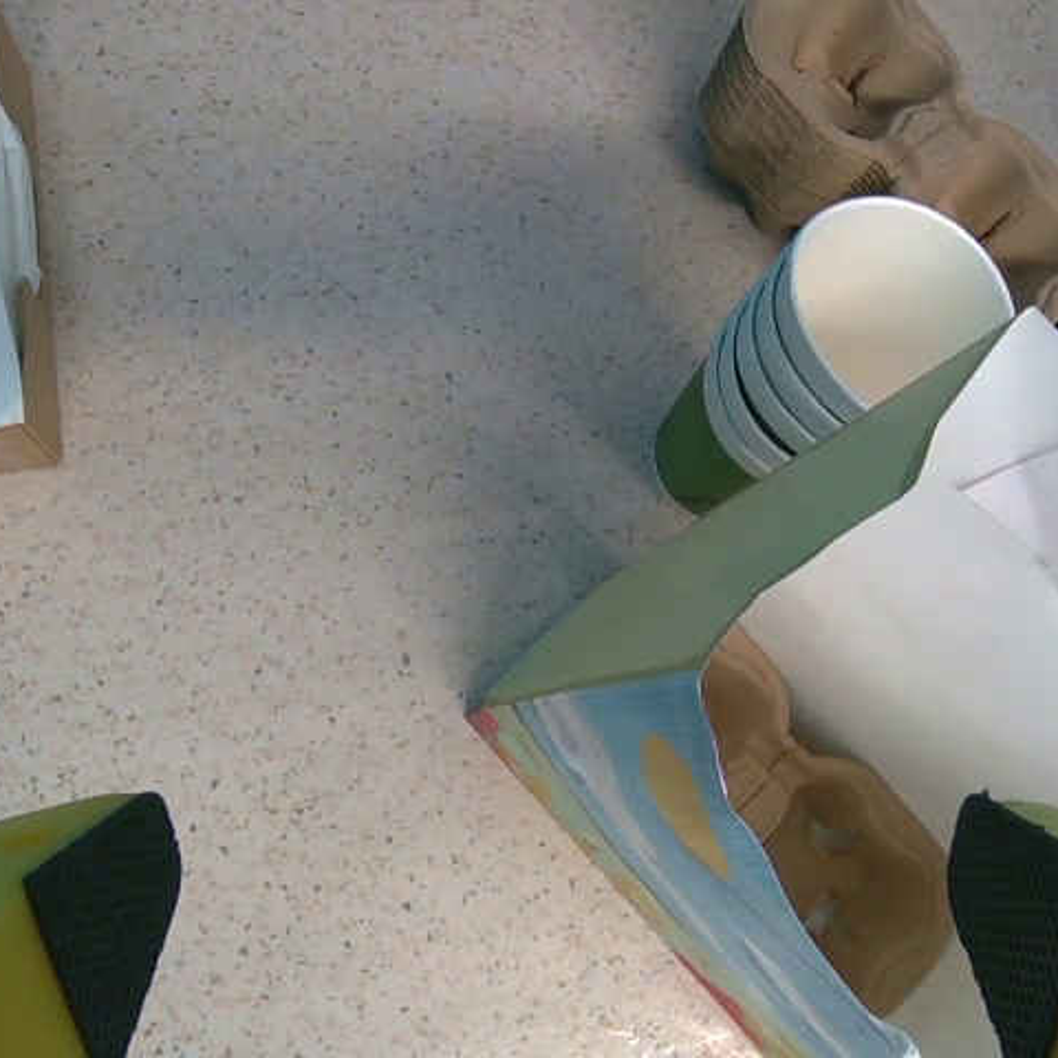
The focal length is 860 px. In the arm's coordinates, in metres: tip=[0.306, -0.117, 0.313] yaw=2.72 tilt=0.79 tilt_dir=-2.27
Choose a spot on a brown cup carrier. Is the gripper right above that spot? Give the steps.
Brown cup carrier: at (838, 838)
Where the gripper would land: (380, 792)
Error right in the picture ≈ 0.205 m
Error up in the picture ≈ -0.020 m
Picture right, in the arm's axes = (cos(yaw), sin(yaw)) = (cos(2.72), sin(2.72)) = (-0.912, 0.409)
Picture up, in the arm's axes = (-sin(yaw), cos(yaw)) = (-0.409, -0.912)
Move = error right × picture right + error up × picture up = 0.205 × (-0.912, 0.409) + (-0.020) × (-0.409, -0.912) = (-0.179, 0.102) m
Goal = tip + move = (0.306, -0.117) + (-0.179, 0.102) = (0.127, -0.015) m
Distance to move = √((-0.179)² + 0.102²) = 0.206 m
Lined up (within 0.02 m)? 0.206 ≥ 0.02, so no
